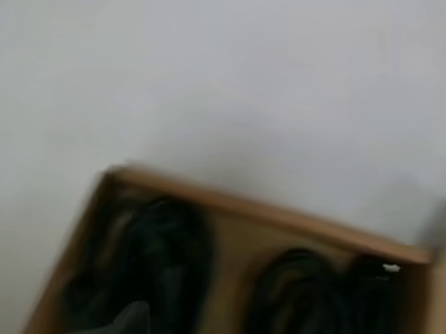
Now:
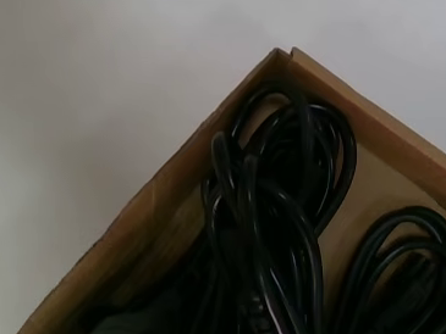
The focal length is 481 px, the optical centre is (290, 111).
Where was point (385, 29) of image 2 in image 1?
[215, 100]
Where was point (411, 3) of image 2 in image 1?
[231, 67]
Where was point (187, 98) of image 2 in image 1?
[45, 232]
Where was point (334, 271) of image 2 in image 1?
out of view
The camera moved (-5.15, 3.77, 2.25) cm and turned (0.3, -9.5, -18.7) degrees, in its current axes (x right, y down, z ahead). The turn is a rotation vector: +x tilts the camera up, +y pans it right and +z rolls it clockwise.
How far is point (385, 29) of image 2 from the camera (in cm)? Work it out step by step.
Same point in image 1: (215, 100)
Lens distortion: small
With the camera's turn undone = (215, 100) rotated by (-0.3, 9.5, 18.7) degrees = (301, 92)
Parallax in x = 301 - 385 = -84 px
Pixels from centre = 301 - 290 = 11 px
Depth = (focal length · move right - pixels from centre · move ahead) / parallax = (481 · (-5.15) - 11 · 2.25) / (-84) = (-2477.15 - 24.75) / (-84) = -2501.9 / (-84) = 29.8 cm
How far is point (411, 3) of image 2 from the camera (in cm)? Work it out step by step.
Same point in image 1: (231, 67)
Lens distortion: small
With the camera's turn undone = (231, 67) rotated by (-0.3, 9.5, 18.7) degrees = (326, 66)
Parallax in x = 326 - 411 = -85 px
Pixels from centre = 326 - 290 = 36 px
Depth = (focal length · move right - pixels from centre · move ahead) / parallax = (481 · (-5.15) - 36 · 2.25) / (-85) = (-2477.15 - 81) / (-85) = -2558.15 / (-85) = 30.1 cm
